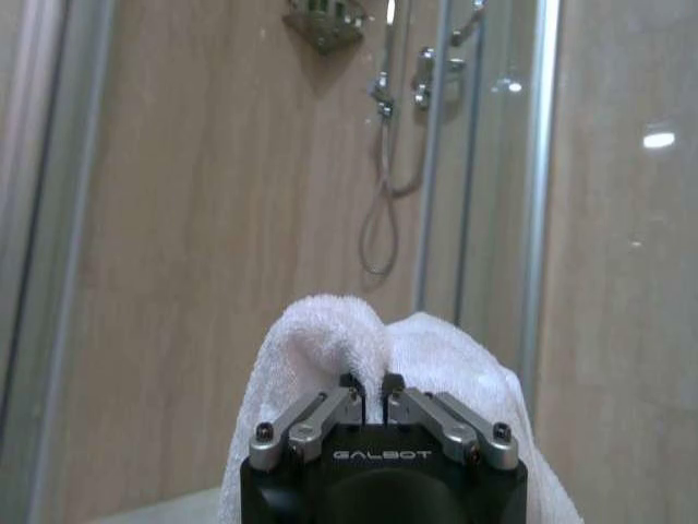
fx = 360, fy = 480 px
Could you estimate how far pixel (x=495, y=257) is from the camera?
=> Around 75.1 centimetres.
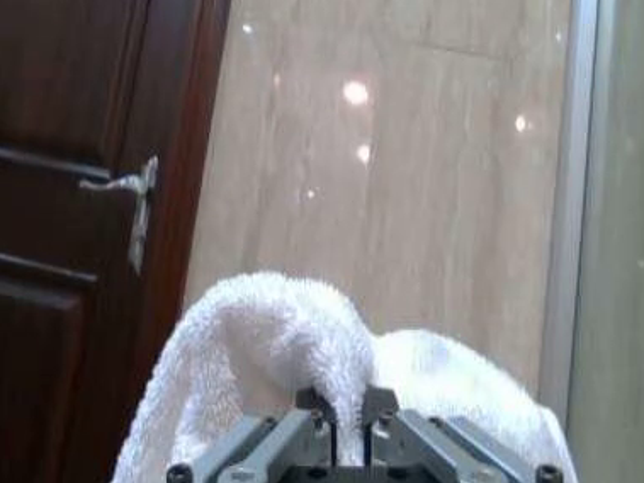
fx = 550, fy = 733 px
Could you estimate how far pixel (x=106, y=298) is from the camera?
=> Around 89.8 centimetres.
